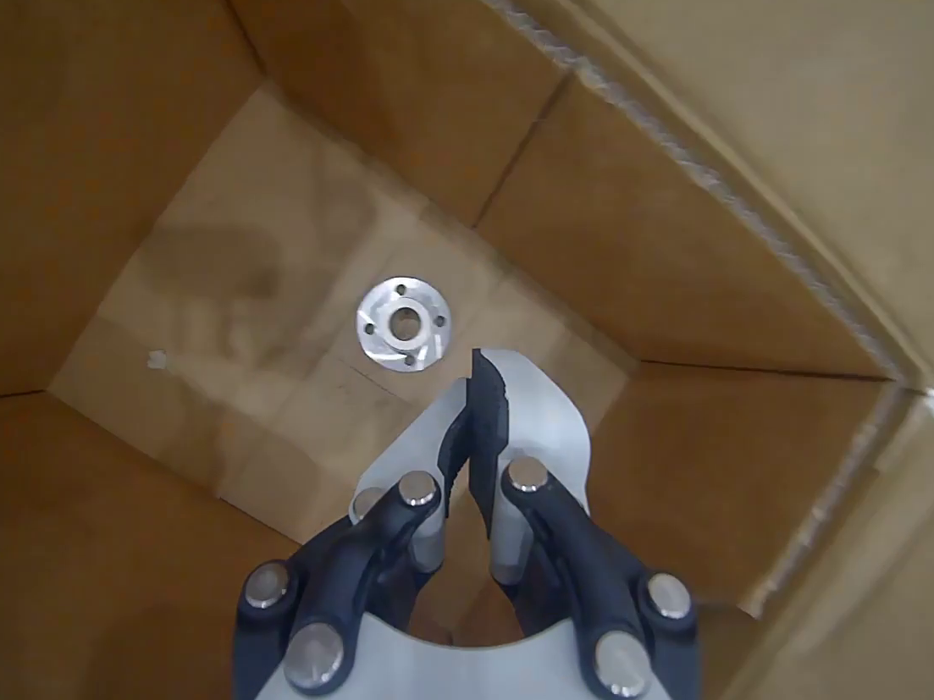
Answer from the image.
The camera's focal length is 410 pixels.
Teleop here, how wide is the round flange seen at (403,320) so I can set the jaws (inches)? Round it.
2 inches
